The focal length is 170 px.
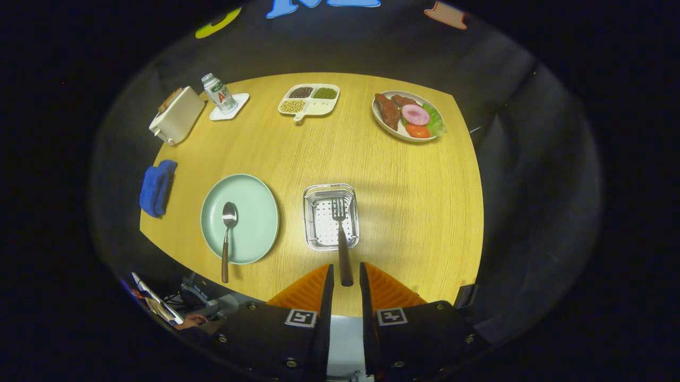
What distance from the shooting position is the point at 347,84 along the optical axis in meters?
0.426

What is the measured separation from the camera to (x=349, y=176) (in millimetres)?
346

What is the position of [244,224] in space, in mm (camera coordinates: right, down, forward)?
(-207, 63, 317)

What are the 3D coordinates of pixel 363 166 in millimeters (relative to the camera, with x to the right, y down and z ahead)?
(40, -75, 353)

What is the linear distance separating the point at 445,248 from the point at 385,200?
0.176 metres

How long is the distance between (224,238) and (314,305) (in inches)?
12.05

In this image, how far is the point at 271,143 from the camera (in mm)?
370

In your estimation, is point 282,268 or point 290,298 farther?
point 282,268

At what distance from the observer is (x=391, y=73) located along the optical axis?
1.395 ft

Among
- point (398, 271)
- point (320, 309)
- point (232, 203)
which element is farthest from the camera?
point (232, 203)

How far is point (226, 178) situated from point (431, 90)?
2.244ft

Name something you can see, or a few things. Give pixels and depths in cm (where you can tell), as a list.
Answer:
- spoon (227, 233): 29.6 cm
- round wooden table (414, 202): 33.1 cm
- pale green plate (255, 212): 32.2 cm
- fork (340, 233)
- wire cutlery holder (313, 241)
- toaster (177, 115)

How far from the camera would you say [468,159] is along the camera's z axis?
1.176 ft

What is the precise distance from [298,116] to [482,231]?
54.1 centimetres

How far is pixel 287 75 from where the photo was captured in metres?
0.447

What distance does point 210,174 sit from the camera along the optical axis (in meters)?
0.350

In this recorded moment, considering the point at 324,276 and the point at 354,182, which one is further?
the point at 354,182

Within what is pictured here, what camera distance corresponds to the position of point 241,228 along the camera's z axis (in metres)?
0.315
